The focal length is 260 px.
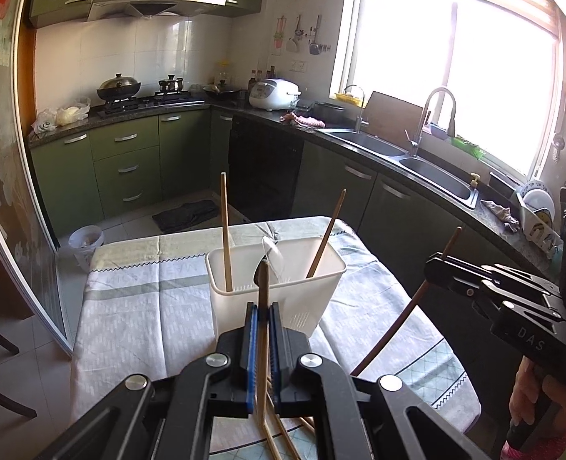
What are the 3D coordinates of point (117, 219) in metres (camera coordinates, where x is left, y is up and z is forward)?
(1.195, 0.097, 1.582)

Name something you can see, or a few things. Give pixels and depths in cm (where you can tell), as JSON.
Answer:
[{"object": "cloth-covered table", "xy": [139, 308], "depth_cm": 34.9}, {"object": "pale chopstick", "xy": [262, 350]}, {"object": "clear plastic spoon", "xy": [274, 256]}, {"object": "white utensil holder", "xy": [278, 288], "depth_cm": 23.6}]

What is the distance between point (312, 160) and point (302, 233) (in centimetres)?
68.6

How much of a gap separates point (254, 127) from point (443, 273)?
1403 mm

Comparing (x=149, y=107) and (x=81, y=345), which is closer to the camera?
(x=81, y=345)

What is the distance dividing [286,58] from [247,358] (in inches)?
83.28

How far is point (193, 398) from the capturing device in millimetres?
57

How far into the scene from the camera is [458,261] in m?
0.155

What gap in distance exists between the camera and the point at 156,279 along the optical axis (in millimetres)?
406

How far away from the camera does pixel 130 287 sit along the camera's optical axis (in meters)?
0.380

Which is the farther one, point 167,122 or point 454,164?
point 167,122

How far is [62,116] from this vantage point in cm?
105.3

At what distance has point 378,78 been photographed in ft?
4.579

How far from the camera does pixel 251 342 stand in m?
0.087

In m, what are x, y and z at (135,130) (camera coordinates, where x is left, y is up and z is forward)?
(0.911, 0.653, 1.344)

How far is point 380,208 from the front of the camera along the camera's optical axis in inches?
39.10

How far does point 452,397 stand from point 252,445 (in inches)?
12.89

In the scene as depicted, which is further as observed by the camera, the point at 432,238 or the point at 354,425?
the point at 432,238
